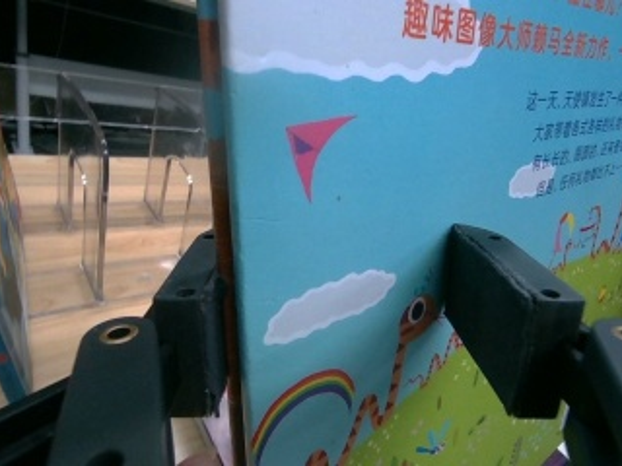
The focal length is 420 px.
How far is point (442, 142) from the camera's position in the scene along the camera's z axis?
83 mm

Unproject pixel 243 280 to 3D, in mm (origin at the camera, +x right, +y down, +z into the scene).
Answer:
(-10, 7, 65)

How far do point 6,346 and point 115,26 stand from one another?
1861 millimetres

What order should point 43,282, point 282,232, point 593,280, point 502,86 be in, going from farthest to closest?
point 43,282
point 593,280
point 502,86
point 282,232

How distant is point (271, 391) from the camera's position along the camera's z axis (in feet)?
0.247

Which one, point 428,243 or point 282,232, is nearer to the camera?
point 282,232

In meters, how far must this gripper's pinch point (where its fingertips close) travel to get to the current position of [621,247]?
0.160

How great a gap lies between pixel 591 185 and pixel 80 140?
1.006 feet

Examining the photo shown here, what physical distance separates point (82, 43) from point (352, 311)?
198.5 centimetres

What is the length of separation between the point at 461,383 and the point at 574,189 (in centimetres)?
7.7

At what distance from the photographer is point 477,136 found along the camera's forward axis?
0.089 m

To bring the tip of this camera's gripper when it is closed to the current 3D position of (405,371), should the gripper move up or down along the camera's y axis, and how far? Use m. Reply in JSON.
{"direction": "down", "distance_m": 0.024}

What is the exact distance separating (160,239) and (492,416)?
12.68 inches

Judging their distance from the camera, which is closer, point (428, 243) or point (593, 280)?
point (428, 243)

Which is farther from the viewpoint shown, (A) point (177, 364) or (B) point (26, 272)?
(B) point (26, 272)

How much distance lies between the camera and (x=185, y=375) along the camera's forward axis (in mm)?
71

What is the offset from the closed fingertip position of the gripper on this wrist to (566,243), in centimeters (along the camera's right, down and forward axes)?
(8.8, -0.4, 4.5)

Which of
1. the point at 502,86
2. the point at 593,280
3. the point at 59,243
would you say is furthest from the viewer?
the point at 59,243

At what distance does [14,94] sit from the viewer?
0.320 meters

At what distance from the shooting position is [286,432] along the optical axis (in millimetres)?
79

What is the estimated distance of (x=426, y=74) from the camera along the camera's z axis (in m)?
0.075

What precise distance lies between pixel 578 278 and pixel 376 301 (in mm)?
136

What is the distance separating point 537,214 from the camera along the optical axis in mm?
126

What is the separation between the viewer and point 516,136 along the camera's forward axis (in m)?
0.098

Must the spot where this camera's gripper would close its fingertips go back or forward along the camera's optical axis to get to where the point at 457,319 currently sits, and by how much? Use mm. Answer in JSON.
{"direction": "back", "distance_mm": 19}

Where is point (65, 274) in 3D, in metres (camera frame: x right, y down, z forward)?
(-0.186, 0.032, 0.316)

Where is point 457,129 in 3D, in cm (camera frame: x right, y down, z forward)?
(2.9, -2.1, 8.4)
